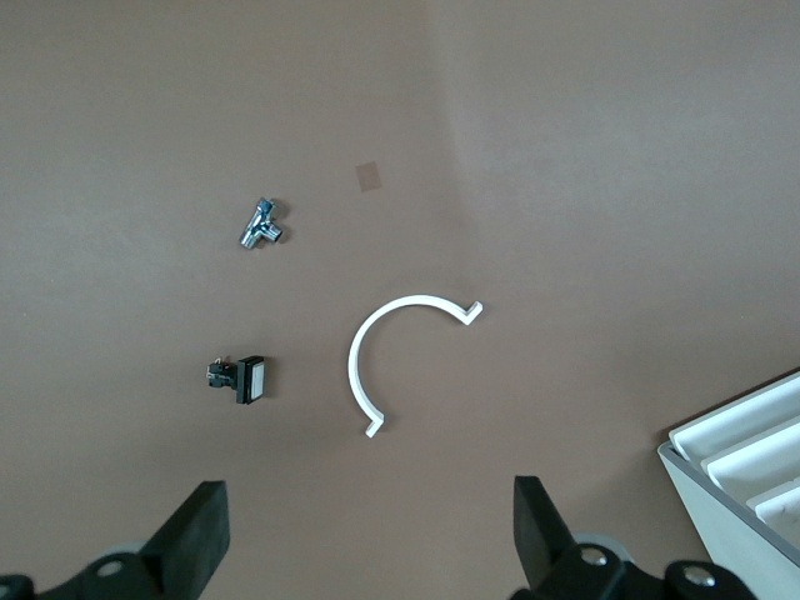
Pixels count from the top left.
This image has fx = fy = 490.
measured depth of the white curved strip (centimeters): 55
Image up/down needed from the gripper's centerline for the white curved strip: up
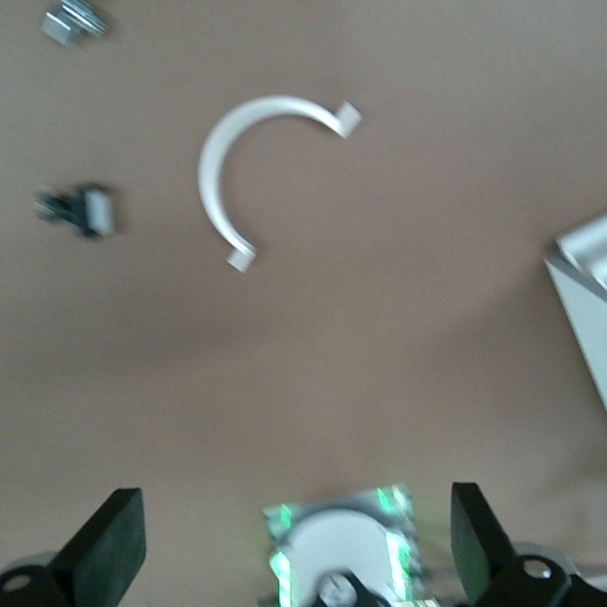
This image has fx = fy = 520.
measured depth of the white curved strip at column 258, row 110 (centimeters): 50
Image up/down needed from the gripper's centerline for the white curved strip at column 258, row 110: up
